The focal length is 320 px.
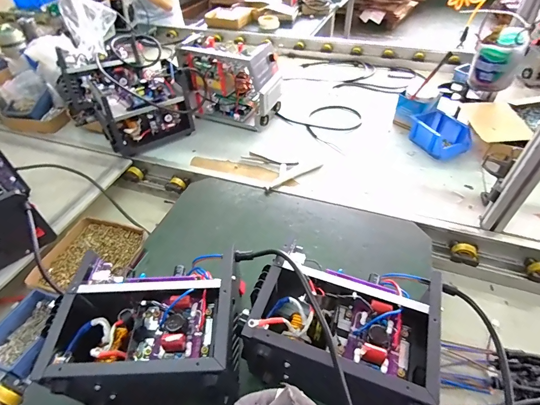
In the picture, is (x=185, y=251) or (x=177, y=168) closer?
(x=185, y=251)

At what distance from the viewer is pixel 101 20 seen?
124.4 cm

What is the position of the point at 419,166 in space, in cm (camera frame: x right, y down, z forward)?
(40.8, -9.8, 85.9)

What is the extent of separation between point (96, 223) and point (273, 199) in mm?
470

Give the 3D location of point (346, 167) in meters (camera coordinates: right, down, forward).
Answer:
(0.214, -0.098, 0.876)

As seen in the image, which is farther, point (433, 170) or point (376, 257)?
point (433, 170)

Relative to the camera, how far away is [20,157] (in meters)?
0.900

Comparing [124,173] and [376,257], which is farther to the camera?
[124,173]

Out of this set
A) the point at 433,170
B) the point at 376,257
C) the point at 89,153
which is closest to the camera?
the point at 376,257

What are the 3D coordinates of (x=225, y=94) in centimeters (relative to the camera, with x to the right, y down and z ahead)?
(-14.0, -33.8, 98.9)

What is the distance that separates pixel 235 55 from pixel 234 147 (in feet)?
0.850

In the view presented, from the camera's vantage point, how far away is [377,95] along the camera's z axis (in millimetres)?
1273

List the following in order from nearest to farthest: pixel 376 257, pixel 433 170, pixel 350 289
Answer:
pixel 350 289
pixel 376 257
pixel 433 170

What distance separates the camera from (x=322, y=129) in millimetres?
1016

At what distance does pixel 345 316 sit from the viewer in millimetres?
446

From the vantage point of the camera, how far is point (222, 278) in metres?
0.453

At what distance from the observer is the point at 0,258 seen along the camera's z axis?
0.667 meters

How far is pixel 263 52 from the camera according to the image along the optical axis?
0.896 meters

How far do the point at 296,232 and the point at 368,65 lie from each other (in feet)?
3.818

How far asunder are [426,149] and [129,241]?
82.4cm

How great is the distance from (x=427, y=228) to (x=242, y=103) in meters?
0.637

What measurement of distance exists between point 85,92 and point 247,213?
74.4cm

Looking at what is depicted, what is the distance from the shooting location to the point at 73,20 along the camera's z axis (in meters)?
1.186
